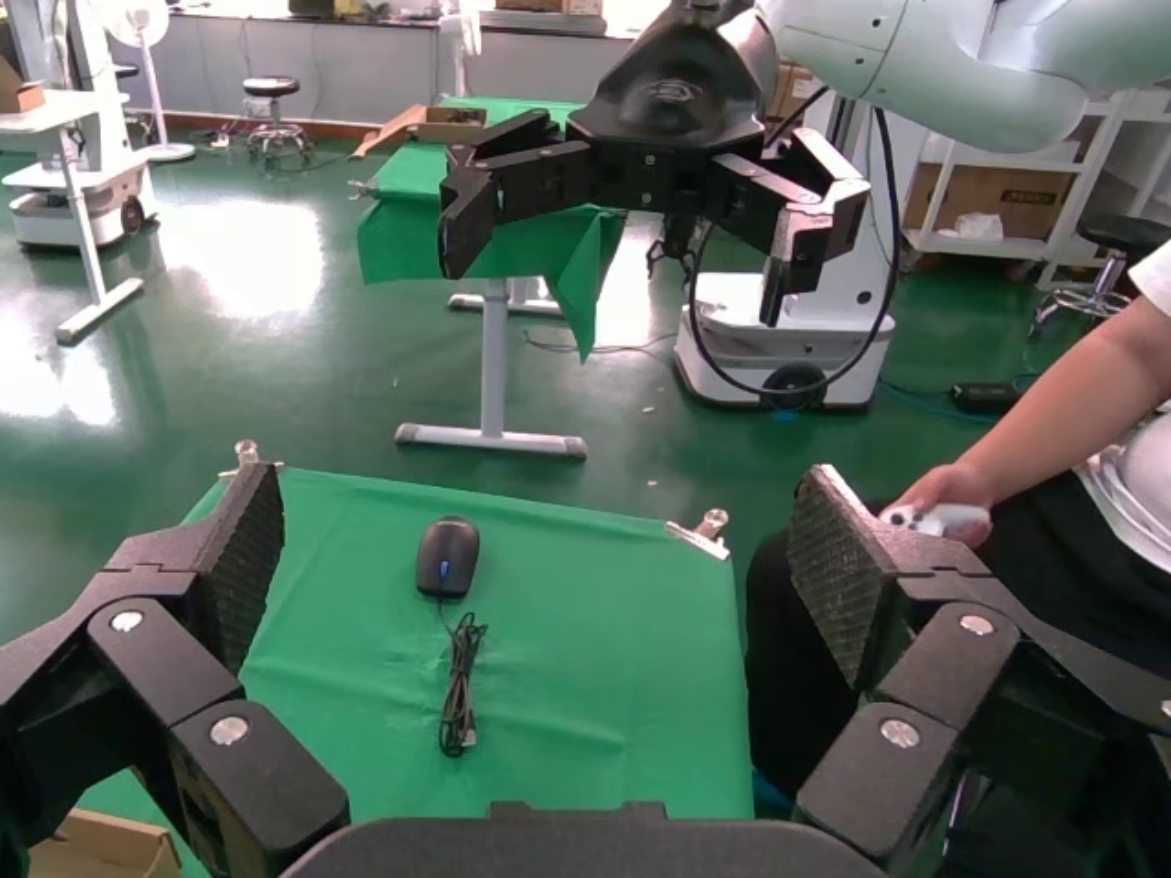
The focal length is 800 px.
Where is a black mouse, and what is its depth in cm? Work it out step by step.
Position in the image: (451, 538)
Opposite edges: (439, 599), (455, 518)
Size in pixels = √((455 − 439)² + (599 − 518)²) = 83 px
Actual size ≈ 8.9 cm
Distance = focal length × actual size / size in pixels = 800 × 8.9 / 83 = 85.8 cm
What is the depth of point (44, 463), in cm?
241.8
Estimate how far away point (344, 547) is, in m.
0.851
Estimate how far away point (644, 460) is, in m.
2.444
